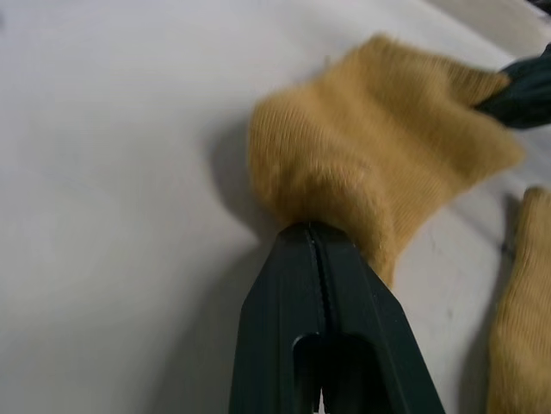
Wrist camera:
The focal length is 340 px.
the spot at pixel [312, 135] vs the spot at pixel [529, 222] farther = spot at pixel [529, 222]
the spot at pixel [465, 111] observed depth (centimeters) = 14.3
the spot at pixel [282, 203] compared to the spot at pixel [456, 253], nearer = spot at pixel [282, 203]
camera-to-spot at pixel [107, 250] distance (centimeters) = 8.5
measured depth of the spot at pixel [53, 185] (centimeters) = 9.1
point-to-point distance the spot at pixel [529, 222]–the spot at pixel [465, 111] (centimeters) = 5.5
